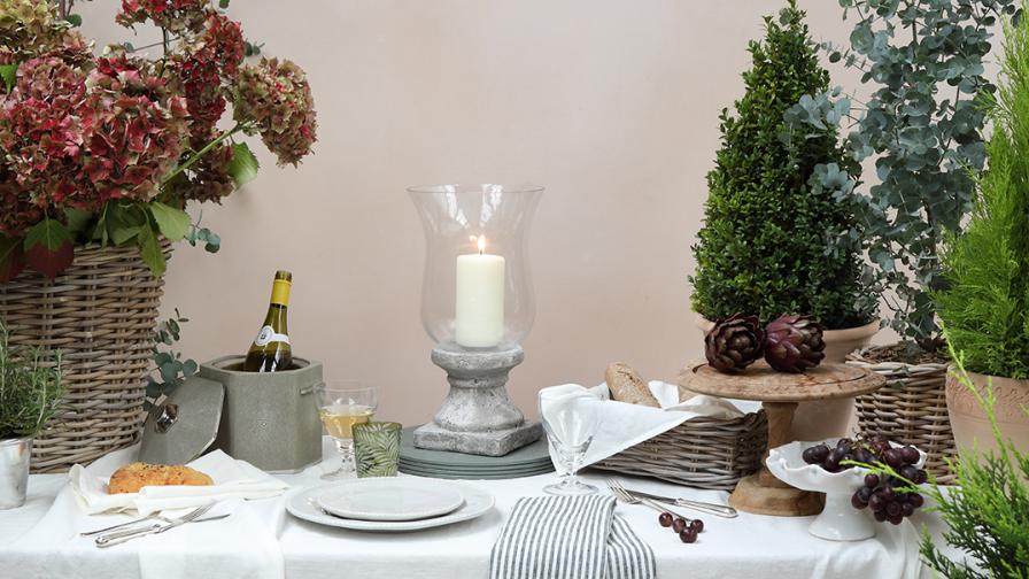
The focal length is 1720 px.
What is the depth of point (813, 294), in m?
2.82
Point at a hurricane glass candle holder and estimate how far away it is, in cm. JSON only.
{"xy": [477, 310], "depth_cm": 279.2}
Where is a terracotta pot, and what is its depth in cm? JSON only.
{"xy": [826, 409], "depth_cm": 276.7}
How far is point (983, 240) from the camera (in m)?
2.36
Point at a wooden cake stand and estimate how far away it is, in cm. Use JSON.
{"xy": [780, 422], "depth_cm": 258.3}
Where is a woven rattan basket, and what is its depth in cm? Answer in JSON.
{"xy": [699, 452], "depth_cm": 268.7}
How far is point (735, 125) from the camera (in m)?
2.86
